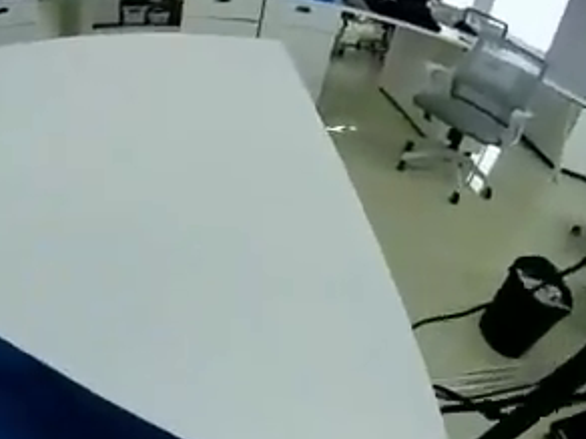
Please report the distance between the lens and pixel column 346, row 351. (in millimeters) 249
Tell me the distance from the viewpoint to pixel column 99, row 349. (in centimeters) 21.4
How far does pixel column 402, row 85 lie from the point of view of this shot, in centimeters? 309.0
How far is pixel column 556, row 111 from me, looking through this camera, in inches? 116.3
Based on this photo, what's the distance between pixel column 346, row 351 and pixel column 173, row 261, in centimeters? 13.1
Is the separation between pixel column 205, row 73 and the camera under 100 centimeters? Yes
